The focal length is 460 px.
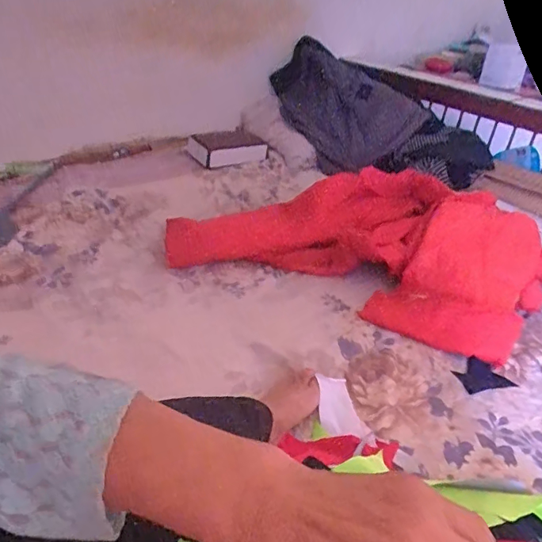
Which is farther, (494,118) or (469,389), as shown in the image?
(494,118)

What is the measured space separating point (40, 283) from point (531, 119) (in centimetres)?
146.6

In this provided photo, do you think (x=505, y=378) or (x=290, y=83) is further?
(x=290, y=83)

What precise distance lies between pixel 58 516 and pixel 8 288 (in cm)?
75.0

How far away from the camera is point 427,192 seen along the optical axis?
1089 mm

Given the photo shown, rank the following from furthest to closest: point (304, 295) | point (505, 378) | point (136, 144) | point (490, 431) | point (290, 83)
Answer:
point (290, 83) > point (136, 144) > point (304, 295) > point (505, 378) > point (490, 431)

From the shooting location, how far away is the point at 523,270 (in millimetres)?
974

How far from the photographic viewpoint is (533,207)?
4.611 feet

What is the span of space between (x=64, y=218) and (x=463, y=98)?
4.244ft

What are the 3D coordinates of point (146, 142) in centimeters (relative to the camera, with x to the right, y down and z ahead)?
(-30.5, -31.7, 113.6)

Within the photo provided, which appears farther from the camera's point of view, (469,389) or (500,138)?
(500,138)

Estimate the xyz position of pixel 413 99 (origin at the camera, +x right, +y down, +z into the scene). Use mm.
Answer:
(475, -573, 1541)

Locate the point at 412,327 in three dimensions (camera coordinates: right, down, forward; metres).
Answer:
(0.271, 0.109, 0.886)

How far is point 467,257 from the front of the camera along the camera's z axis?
2.989 feet

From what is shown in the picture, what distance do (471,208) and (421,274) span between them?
0.696ft

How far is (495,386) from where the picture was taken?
0.810 metres

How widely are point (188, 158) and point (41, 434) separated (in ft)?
3.624

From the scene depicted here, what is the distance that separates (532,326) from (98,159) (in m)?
1.022

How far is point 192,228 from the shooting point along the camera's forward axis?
1.035m

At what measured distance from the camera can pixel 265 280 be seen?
96.2 cm

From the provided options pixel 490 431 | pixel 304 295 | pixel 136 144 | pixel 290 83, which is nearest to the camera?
pixel 490 431

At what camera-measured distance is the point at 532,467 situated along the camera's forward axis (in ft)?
2.243

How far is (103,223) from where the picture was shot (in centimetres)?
107.8
